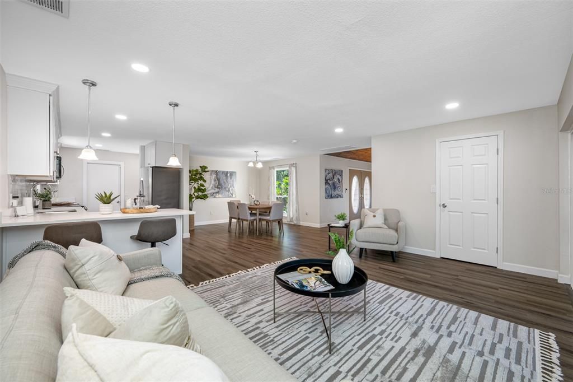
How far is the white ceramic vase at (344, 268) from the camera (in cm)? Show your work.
Opposite edges: (342, 248), (342, 284)
Real span ≈ 31.1 cm
Span in pixels = 284 - 248 = 36 px
Focal length ≈ 230 px
Distance from the camera = focal length × real span / span in pixels = 230 × 31.1 / 36 = 198.7 cm
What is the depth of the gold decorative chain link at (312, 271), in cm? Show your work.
Opposite edges: (297, 270), (330, 271)
Real span ≈ 33.3 cm
Span in pixels = √((330 - 297)² + (271 - 270)²) = 33 px
Distance from the camera = focal length × real span / span in pixels = 230 × 33.3 / 33 = 232.1 cm
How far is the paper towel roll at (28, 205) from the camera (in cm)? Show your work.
Opposite edges: (27, 197), (29, 215)
Real span ≈ 20.3 cm
Span in pixels = √((29 - 27)² + (215 - 197)²) = 18 px
Distance from the camera = focal length × real span / span in pixels = 230 × 20.3 / 18 = 259.4 cm
